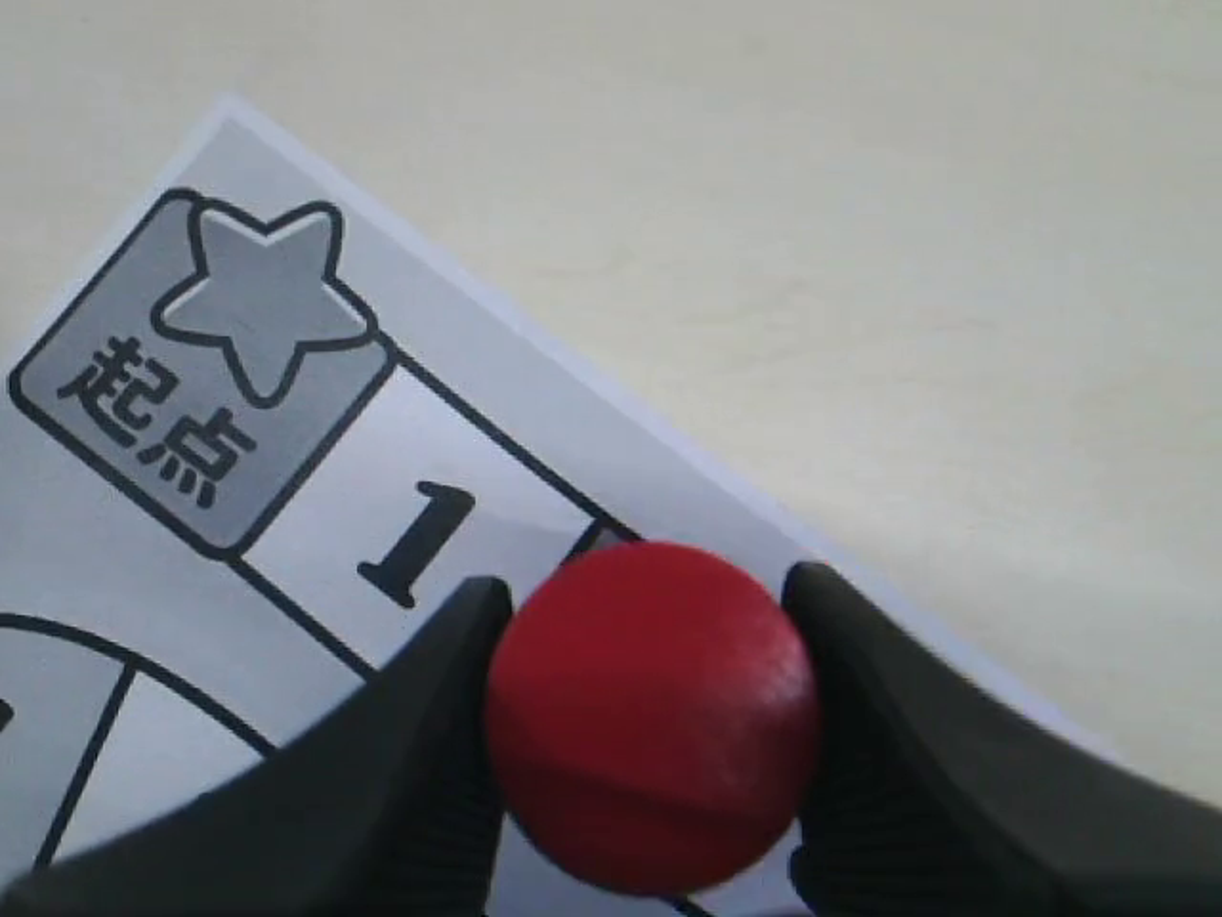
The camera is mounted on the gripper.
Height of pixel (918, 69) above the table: 0.000 m
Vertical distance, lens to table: 0.166 m
